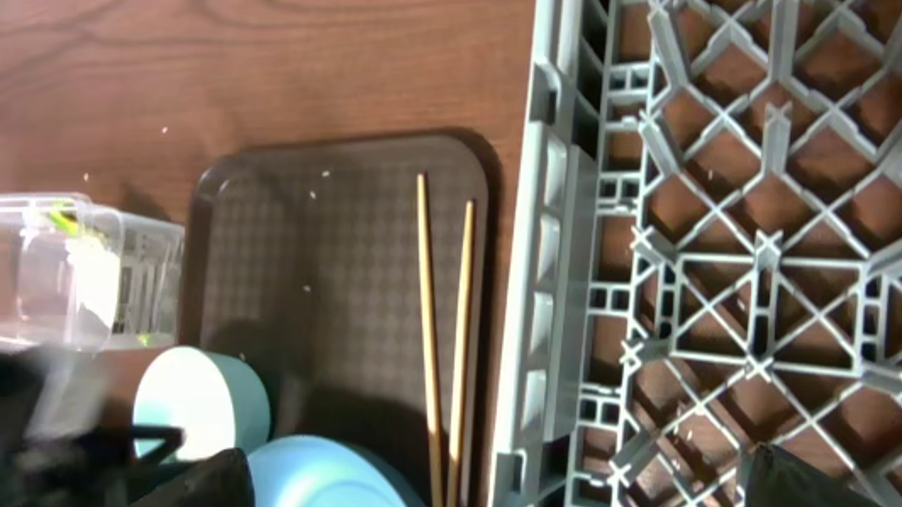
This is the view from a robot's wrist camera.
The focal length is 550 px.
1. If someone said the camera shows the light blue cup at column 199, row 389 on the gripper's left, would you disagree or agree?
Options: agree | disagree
agree
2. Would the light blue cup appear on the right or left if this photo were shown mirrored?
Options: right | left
right
